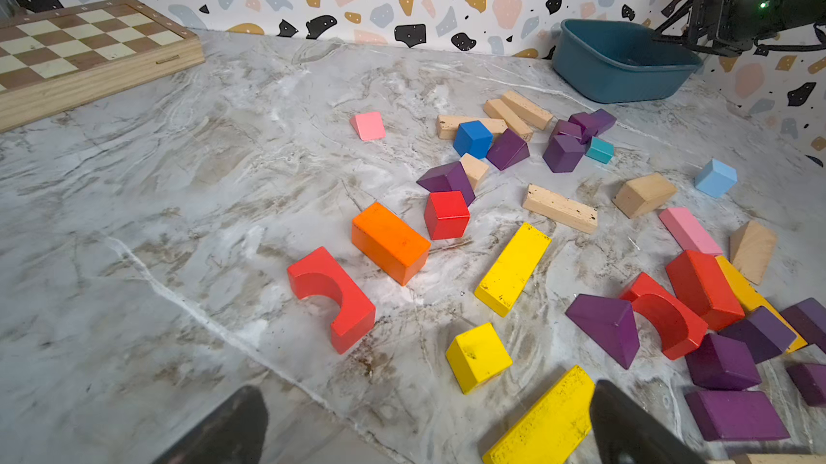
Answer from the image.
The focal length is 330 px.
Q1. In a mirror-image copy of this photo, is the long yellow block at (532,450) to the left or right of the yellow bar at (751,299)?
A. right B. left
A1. A

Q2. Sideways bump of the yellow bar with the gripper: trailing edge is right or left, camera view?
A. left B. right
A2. A

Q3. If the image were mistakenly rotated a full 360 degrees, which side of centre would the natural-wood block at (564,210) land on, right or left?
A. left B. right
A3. B

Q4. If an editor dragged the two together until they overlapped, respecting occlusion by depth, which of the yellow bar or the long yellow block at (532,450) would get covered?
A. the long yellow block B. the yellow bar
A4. B

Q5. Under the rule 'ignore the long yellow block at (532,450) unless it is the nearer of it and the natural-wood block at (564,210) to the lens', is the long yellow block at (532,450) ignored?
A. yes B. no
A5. B

